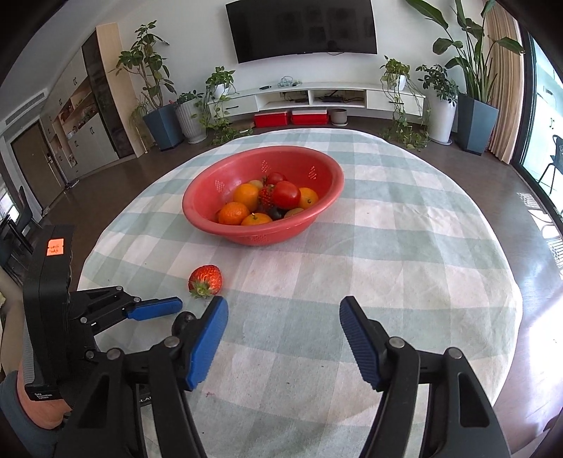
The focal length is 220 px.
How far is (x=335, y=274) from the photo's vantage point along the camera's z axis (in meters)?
0.209

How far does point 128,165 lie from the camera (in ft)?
7.573

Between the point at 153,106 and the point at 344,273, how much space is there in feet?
9.347

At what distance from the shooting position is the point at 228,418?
12.8 cm

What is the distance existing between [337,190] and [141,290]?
0.260 meters

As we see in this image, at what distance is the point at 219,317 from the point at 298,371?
92 millimetres

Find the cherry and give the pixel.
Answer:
[184,321]

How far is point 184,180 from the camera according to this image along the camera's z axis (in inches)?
15.88

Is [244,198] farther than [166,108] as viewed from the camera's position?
No

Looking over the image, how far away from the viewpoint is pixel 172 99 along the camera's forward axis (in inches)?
74.36

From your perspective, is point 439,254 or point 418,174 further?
point 418,174

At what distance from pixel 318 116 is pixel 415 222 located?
6.383 ft

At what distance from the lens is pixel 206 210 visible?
0.870 feet

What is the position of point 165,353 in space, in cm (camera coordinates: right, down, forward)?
(-4.5, 4.2, 6.6)

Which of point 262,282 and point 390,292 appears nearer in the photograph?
point 390,292

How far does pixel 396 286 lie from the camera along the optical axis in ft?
0.615

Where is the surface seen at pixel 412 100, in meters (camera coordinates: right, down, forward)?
(1.088, -1.195, 1.251)

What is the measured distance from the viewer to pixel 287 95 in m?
1.821
